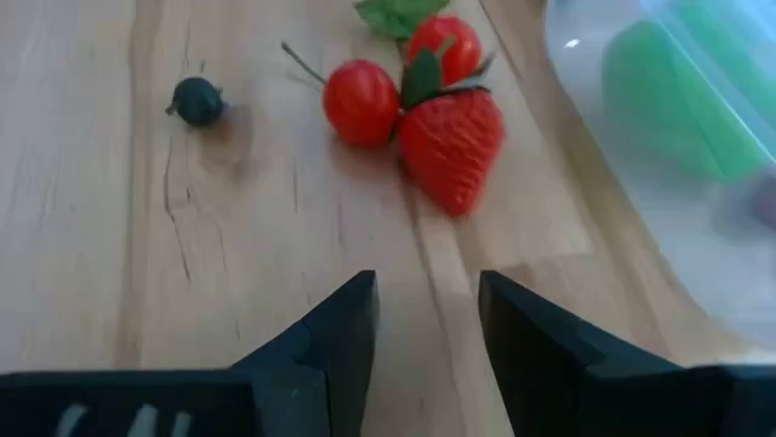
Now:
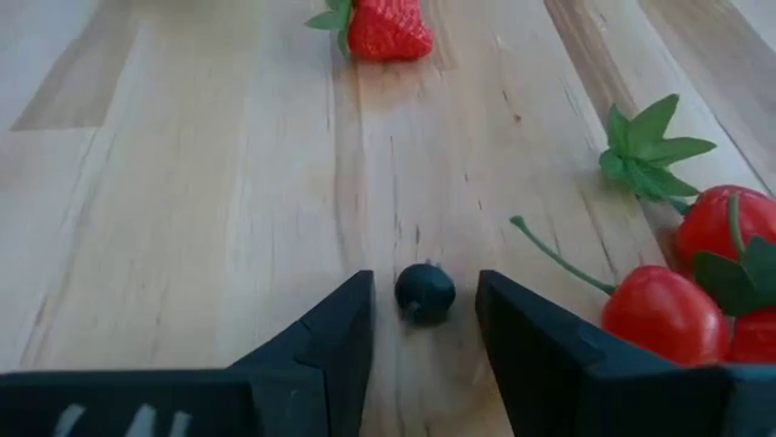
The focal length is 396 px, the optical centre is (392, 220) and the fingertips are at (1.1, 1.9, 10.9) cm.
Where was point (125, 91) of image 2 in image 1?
out of view
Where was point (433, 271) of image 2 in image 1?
[206, 85]
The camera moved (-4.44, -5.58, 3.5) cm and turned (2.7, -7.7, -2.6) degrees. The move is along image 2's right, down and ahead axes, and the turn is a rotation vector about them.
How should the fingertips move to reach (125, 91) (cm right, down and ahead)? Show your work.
Same point in image 1: out of view, so can't triangulate
Estimated depth ≈ 14.8 cm
Right of the camera = (x − centre x) × depth ÷ focal length = (125 − 392) × 14.8 ÷ 396 = -10.0 cm
Down from the camera = (y − centre y) × depth ÷ focal length = (91 − 220) × 14.8 ÷ 396 = -4.8 cm
From the fingertips = (right, down, depth) − fingertips = (-10.0, -4.8, 14.8) − (1.1, 1.9, 10.9) = (-11.1, -6.7, 3.9) cm
Between the fingers? no
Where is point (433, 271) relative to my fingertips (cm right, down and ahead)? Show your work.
Same point in image 1: (206, 85)
Lens distortion: small
Without the rotation = (206, 85) rotated by (-2.7, 7.7, 2.6) degrees = (275, 105)
Disparity in y = 105 − 271 = -166 px
Pixels from centre = 105 − 220 = -115 px
Depth = (focal length × move down − pixels from centre × move ahead) ÷ disparity = (396 × (-5.58) − (-115) × 3.5) ÷ (-166) = (-2209.68 − (-402.5)) ÷ (-166) = -1807.18 ÷ (-166) = 10.9 cm
Right of the camera = (x − centre x) × depth ÷ focal length = (433 − 392) × 10.9 ÷ 396 = 1.1 cm
Down from the camera = (y − centre y) × depth ÷ focal length = (271 − 220) × 10.9 ÷ 396 = 1.4 cm
From the fingertips = (right, down, depth) − fingertips = (1.1, 1.4, 10.9) − (1.1, 1.9, 10.9) = (0.0, -0.5, 0.0) cm
Between the fingers? yes
